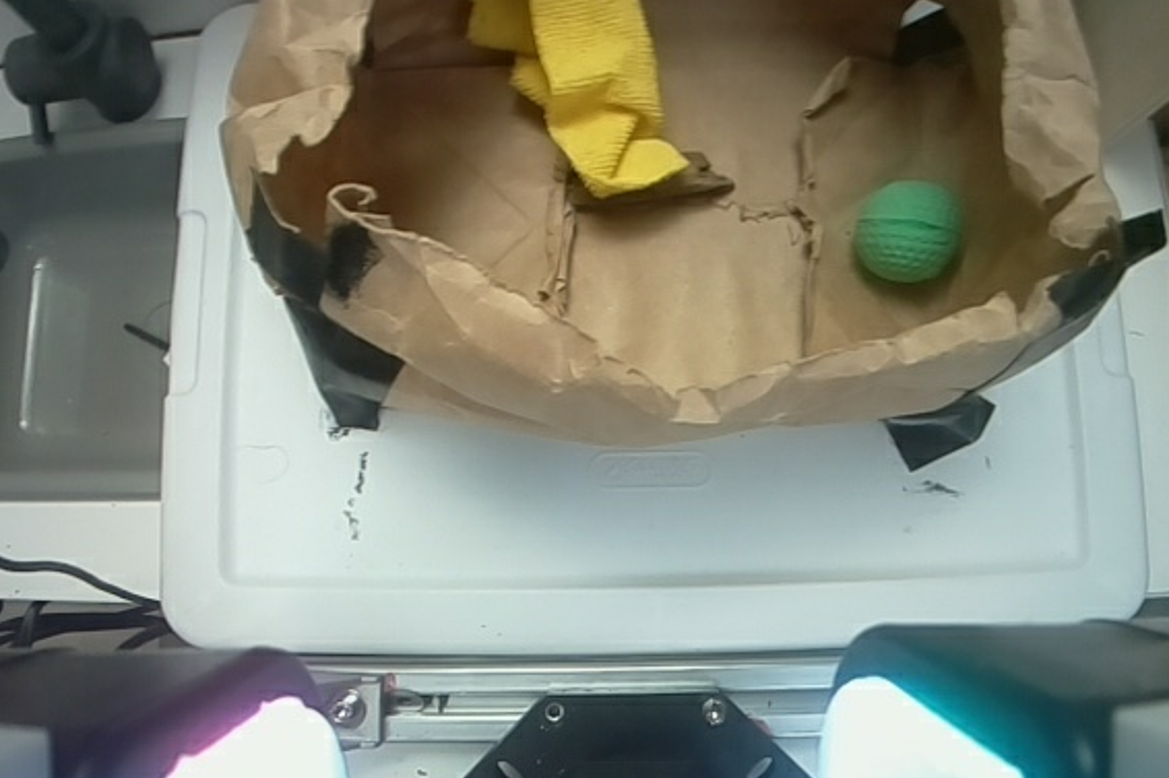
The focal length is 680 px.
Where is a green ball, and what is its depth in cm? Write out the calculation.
Pixel: (907, 234)
Edges: (856, 231), (961, 231)
Apparent span = 961 - 856 = 105 px
Actual span ~ 3.8 cm
Depth = focal length * actual span / apparent span = 680 * 3.8 / 105 = 24.6 cm
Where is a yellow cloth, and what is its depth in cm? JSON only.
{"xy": [554, 7], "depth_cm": 23.6}
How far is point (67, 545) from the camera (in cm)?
28.7
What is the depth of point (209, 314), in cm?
29.1
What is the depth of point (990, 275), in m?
0.222
